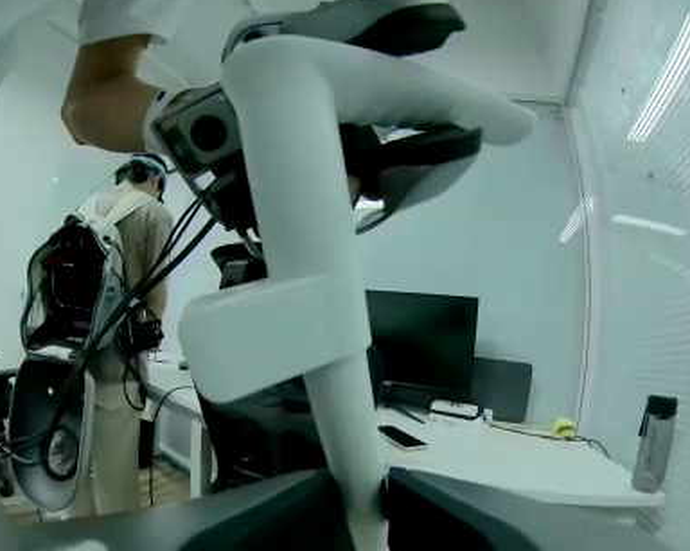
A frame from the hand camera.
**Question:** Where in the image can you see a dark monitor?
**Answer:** column 417, row 336

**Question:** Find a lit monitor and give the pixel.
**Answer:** Not visible

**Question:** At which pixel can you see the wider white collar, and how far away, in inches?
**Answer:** column 274, row 323, 2.9 inches

